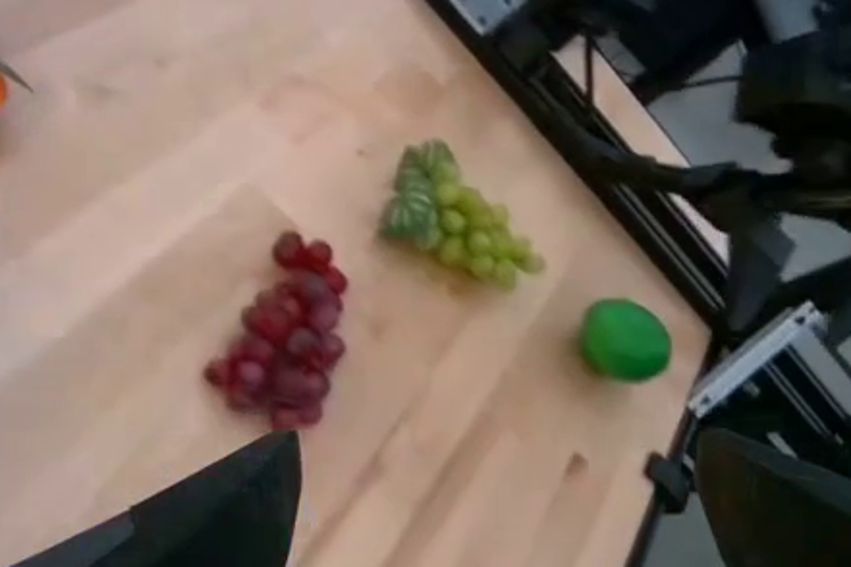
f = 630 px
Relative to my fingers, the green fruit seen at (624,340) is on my right.
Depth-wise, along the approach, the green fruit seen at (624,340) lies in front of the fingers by 0.395 m.
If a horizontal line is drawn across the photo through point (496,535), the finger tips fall above it.
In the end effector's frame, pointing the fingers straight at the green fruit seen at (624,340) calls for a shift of 0.142 m to the right and 0.113 m down.
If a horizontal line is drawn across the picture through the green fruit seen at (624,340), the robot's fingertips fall below it.
